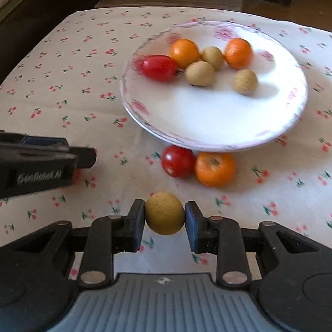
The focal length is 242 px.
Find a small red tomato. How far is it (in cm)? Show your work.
Position in the image: (178, 160)
Opposite edges: (160, 159), (194, 164)
Apparent size = √((194 - 160)² + (164 - 159)²) = 34 px
Physical size ≈ 2.8 cm
Distance = focal length × physical size / apparent size = 242 × 2.8 / 34 = 19.9 cm
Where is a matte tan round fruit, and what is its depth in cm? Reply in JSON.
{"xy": [164, 217], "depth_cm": 13.2}
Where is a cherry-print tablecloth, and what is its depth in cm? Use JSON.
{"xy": [322, 184], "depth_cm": 17.9}
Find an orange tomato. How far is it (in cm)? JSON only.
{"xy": [214, 169], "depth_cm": 18.3}
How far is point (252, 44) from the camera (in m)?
0.252
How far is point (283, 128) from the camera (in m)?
0.174
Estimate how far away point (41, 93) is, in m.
0.282
